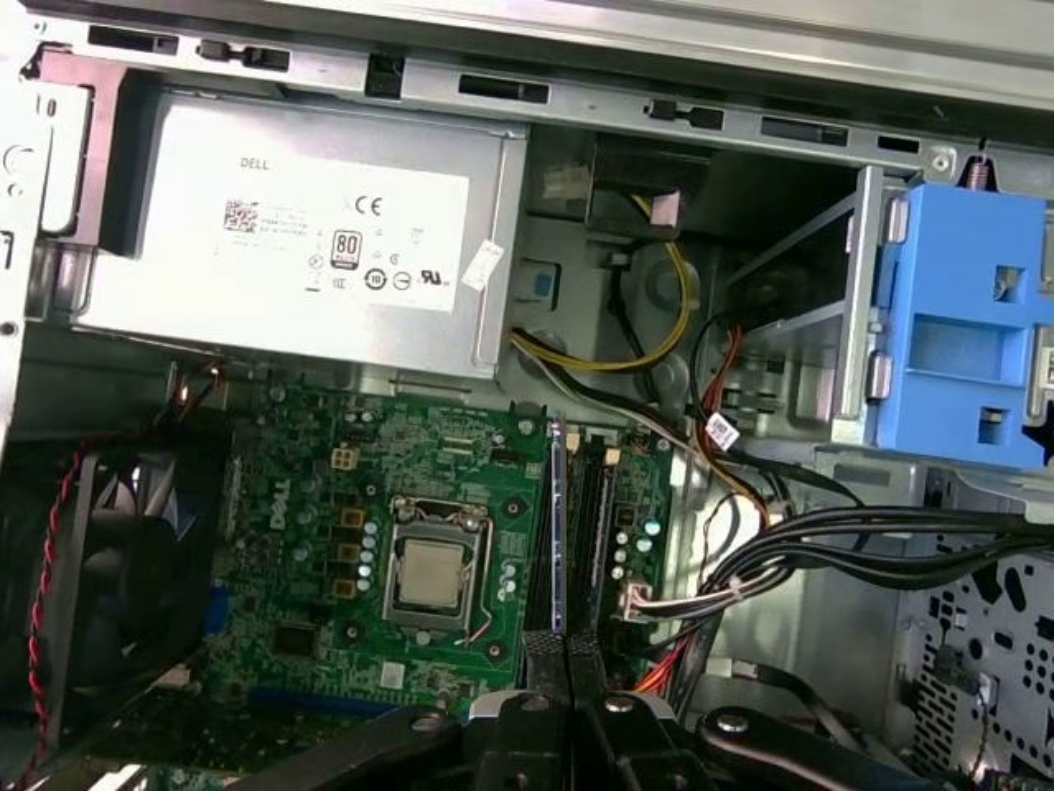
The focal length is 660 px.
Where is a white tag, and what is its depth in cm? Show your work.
Position in the image: (488, 254)
Edge pixels: (471, 285), (494, 244)
Size in pixels = sqrt((494 - 471)**2 + (285 - 244)**2) = 47 px
Physical size ~ 1.5 cm
Distance from the camera = focal length * physical size / size in pixels = 660 * 1.5 / 47 = 21.1 cm
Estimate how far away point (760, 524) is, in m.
0.341
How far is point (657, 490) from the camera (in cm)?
34.2
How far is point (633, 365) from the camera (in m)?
0.317
